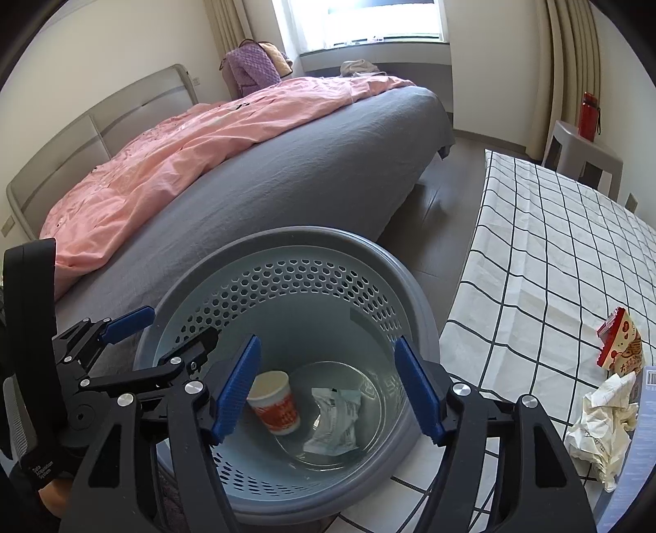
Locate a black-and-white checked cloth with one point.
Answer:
[553,246]

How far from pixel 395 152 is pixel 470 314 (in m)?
0.522

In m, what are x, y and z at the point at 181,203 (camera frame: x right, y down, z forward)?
(-0.222, -0.109, 0.325)

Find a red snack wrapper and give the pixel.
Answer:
(621, 344)

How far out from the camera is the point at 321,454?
287mm

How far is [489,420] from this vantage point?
63mm

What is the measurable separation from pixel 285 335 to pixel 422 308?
23.9 centimetres

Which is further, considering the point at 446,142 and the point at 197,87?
the point at 197,87

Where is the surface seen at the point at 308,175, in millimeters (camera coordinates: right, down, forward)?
(-32, -158, 378)

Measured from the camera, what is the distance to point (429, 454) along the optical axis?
116mm

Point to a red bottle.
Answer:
(588,111)

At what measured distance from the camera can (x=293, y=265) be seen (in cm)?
28.4

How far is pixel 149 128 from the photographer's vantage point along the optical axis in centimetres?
139.0

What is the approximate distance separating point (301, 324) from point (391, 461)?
25.6 centimetres

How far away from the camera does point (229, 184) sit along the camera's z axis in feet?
1.116

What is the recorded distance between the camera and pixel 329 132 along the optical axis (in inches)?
17.31

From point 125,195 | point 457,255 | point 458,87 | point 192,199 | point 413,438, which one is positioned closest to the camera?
point 413,438

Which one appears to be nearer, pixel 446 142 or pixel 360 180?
pixel 360 180

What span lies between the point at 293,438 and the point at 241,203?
13.78 inches

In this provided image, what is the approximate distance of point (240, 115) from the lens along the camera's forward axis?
0.472 metres

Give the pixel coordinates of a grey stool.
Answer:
[581,155]
